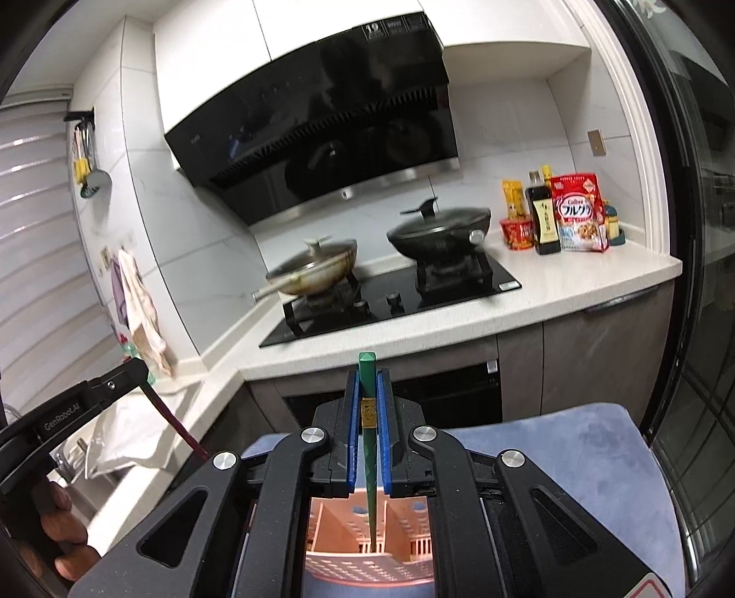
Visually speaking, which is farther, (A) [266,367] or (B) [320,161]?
(B) [320,161]

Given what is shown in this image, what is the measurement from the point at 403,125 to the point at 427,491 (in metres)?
0.99

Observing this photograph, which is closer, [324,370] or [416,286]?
[324,370]

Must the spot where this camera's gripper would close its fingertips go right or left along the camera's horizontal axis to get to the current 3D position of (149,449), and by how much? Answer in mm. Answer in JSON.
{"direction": "left", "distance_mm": 482}

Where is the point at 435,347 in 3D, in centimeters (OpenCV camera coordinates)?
(14.6, 8.3, 61.6)

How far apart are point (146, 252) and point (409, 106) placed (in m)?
0.92

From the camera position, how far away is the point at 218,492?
4.9 centimetres

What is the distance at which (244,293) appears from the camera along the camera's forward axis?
3.454ft

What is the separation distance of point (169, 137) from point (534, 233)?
1.27 metres

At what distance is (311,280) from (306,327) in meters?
0.14

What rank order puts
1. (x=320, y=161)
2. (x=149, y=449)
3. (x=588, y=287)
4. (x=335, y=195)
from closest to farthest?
(x=149, y=449), (x=588, y=287), (x=320, y=161), (x=335, y=195)

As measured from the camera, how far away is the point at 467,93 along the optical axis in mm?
833

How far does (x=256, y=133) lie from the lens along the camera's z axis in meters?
0.69

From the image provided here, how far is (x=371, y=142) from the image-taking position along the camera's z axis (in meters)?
0.85

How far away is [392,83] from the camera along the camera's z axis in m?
0.59

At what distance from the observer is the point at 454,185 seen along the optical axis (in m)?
1.00

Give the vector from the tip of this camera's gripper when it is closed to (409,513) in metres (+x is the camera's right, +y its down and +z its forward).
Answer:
(0.037, 0.156, 0.089)

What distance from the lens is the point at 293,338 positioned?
31.61 inches

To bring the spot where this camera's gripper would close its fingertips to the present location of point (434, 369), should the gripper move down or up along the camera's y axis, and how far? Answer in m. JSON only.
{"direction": "down", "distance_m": 0.106}

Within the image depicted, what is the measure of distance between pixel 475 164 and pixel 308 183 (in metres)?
0.65

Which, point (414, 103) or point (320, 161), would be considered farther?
point (320, 161)

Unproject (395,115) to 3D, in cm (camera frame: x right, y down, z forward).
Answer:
(8.3, -62.3, 76.3)

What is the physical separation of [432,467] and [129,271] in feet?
3.21

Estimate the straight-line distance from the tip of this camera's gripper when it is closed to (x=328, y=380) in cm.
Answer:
60.6

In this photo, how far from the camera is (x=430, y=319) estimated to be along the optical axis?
660mm

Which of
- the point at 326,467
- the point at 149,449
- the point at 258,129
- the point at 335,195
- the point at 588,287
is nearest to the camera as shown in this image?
the point at 326,467

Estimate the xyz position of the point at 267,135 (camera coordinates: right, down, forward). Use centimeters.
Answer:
(-30.7, -52.3, 70.0)
